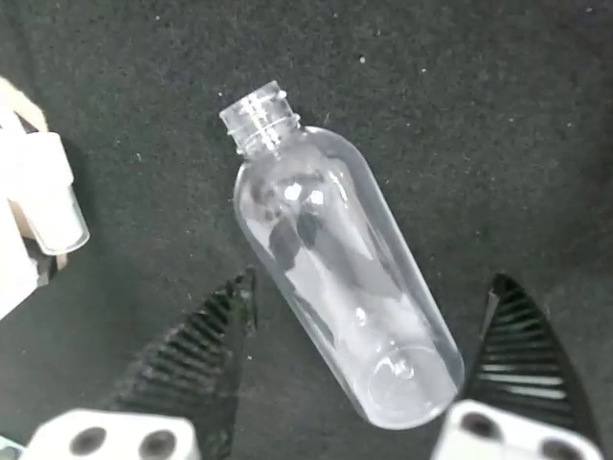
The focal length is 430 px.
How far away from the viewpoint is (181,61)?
131 millimetres

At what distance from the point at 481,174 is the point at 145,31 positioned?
0.366 ft

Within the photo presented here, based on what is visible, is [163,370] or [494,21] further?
[494,21]

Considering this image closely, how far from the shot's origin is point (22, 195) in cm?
15.1

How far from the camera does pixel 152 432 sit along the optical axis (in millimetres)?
75

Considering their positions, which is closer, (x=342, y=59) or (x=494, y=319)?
(x=494, y=319)

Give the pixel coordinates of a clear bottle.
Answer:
(335, 277)

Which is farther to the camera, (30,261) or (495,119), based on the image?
(30,261)

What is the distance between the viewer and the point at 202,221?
0.156 metres

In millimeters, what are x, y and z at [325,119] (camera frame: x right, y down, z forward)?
(8, -33, 135)

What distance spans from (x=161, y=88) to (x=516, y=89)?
0.106m

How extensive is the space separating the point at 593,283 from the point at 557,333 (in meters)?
0.024

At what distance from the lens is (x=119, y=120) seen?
0.464 ft

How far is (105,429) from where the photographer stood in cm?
7.6

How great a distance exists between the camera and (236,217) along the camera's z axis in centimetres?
15.2

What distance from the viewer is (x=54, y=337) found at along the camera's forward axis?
190 mm

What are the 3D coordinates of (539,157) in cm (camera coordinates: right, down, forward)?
(7.4, -2.1, 13.5)

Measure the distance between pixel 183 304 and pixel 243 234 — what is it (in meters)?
0.043
